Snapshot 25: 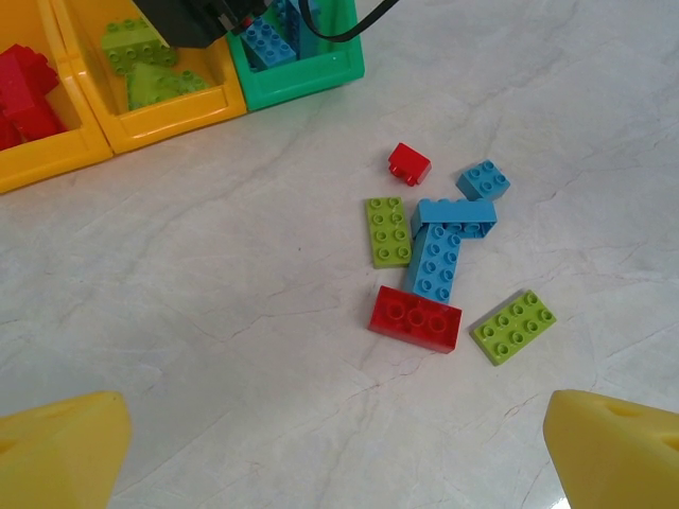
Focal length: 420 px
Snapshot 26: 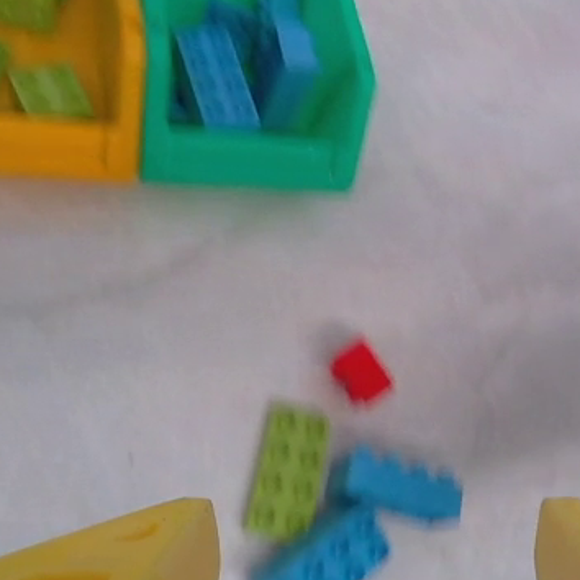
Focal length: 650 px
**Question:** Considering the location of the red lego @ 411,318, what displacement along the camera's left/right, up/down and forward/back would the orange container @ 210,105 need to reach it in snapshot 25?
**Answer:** 166 millimeters to the right / 179 millimeters down / 54 millimeters back.

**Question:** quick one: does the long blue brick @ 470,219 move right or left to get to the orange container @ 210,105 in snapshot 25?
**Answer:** Left.

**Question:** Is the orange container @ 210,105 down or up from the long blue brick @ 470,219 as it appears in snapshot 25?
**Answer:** Up.

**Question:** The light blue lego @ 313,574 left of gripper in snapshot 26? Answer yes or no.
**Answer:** Yes.

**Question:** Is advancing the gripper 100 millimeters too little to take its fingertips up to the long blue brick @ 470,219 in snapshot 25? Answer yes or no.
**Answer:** Yes.

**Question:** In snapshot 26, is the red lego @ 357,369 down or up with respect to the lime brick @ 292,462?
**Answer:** Up.

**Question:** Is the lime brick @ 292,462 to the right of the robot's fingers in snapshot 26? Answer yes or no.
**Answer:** No.

